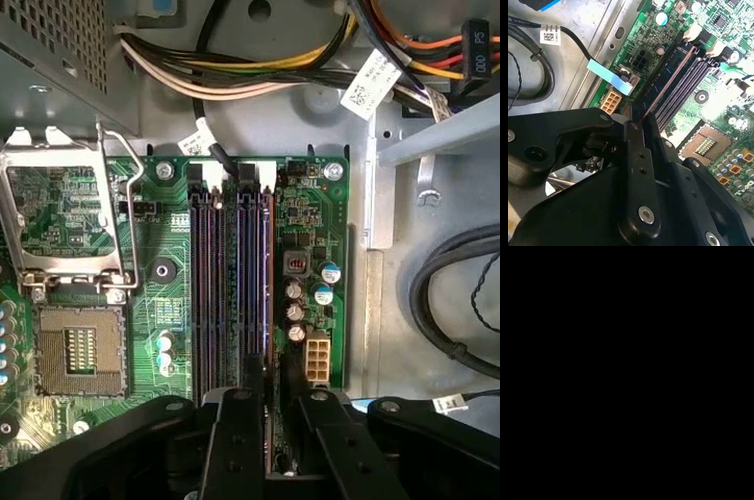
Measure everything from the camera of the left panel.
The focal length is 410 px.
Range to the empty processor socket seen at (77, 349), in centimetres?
~18.3 cm

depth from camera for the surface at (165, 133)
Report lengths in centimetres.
~18.4 cm

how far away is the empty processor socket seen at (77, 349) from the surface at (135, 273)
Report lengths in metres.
~0.045 m

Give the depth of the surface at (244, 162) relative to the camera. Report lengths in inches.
~6.7 in

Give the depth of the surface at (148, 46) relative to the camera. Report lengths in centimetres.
~16.0 cm

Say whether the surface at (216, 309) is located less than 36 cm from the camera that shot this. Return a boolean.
true

